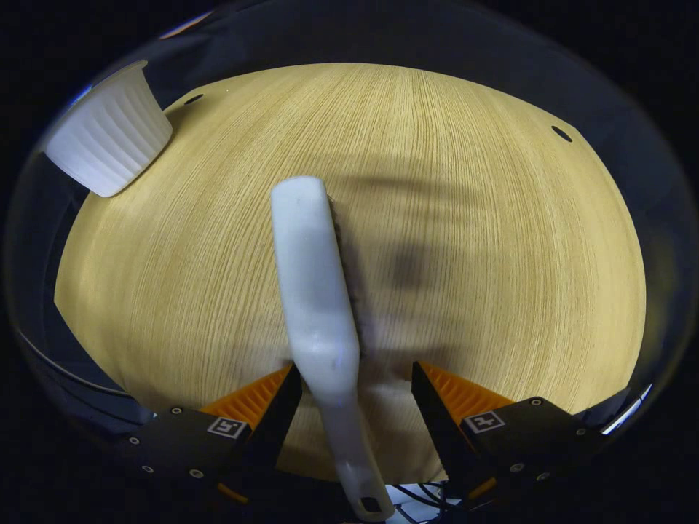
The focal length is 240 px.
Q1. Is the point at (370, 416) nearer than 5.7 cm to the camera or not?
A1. no

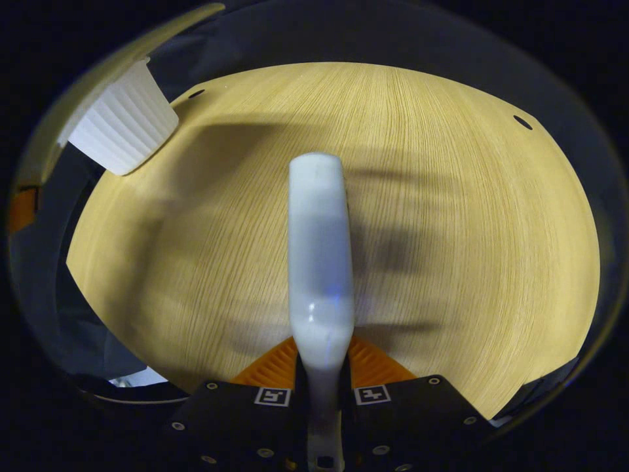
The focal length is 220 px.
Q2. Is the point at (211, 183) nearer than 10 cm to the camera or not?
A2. no

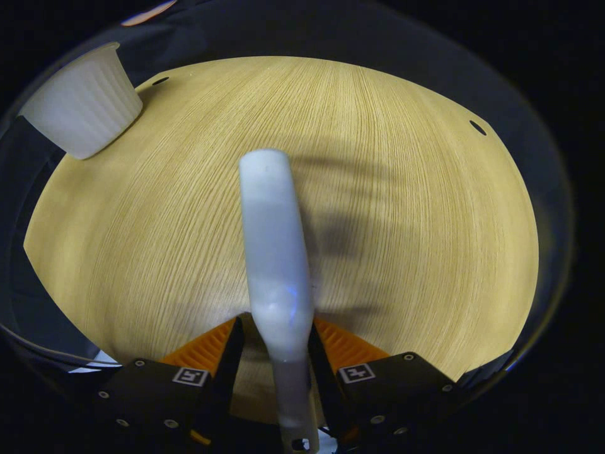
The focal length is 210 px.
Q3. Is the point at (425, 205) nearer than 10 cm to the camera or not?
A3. no

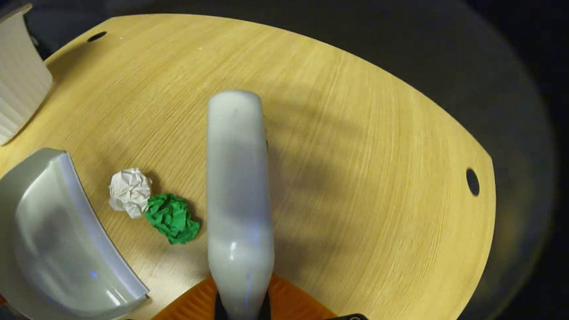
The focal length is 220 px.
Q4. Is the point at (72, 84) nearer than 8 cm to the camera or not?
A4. no

